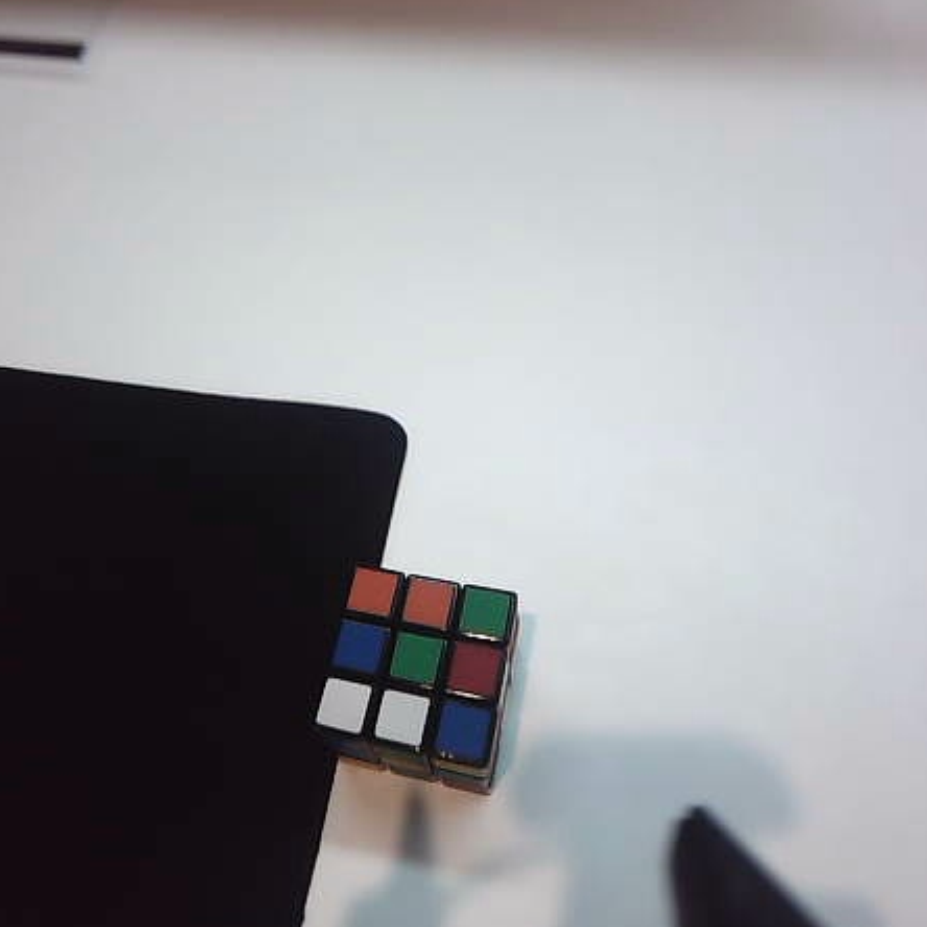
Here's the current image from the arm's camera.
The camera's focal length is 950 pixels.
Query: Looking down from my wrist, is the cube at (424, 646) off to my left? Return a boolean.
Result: False
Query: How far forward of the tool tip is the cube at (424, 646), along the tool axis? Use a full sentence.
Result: The fingertips would draw even with the cube at (424, 646) after a forward move of 6.7 inches.
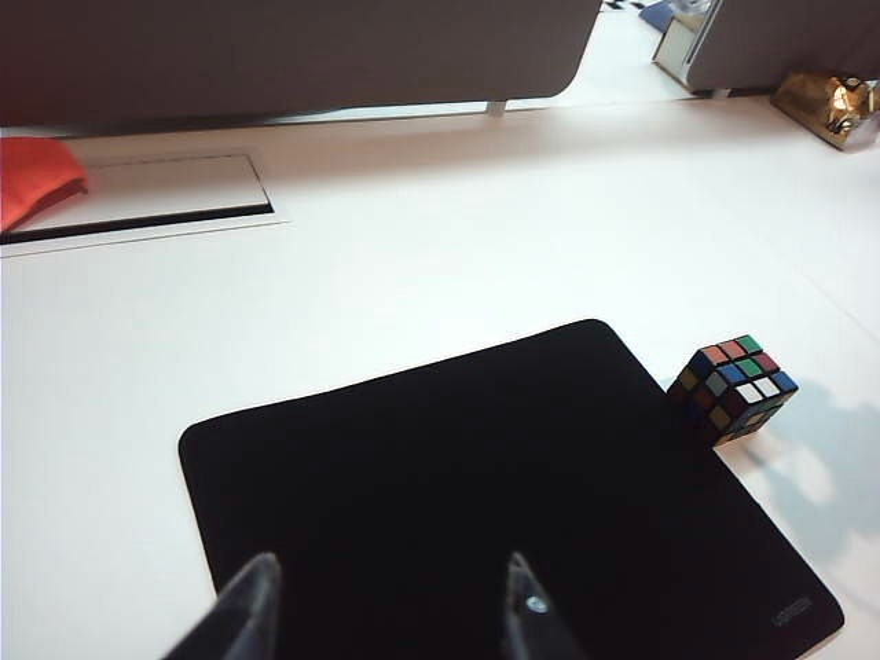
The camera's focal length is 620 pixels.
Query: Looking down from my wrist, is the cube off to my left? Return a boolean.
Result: False
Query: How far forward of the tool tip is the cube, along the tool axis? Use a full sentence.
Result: The fingertips would draw even with the cube after a forward move of 12.7 inches.
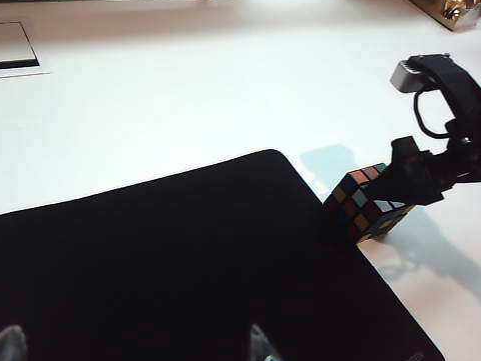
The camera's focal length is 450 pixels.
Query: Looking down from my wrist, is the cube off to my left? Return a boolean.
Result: False
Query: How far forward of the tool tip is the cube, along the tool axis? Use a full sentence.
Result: The fingertips would draw even with the cube after a forward move of 12.8 inches.
